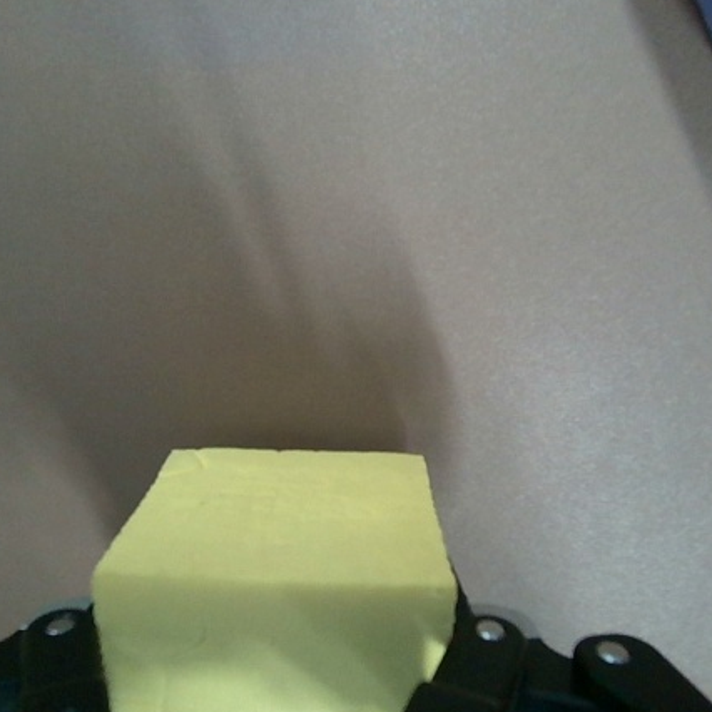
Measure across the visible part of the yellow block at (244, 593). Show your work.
Real size ≈ 6.3 cm
Edges: (92, 593), (455, 593)
Size in the image = 455 − 92 = 363 px
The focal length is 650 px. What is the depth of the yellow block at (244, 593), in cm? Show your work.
Distance from the camera = focal length × real size ÷ size in the image = 650 × 6.3 ÷ 363 = 11.3 cm
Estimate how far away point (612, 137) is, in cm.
15.2
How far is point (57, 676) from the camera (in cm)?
9.4
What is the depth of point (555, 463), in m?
0.169
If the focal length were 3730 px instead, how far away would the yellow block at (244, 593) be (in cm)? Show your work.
Distance from the camera = focal length × real size ÷ size in the image = 3730 × 6.3 ÷ 363 = 64.7 cm
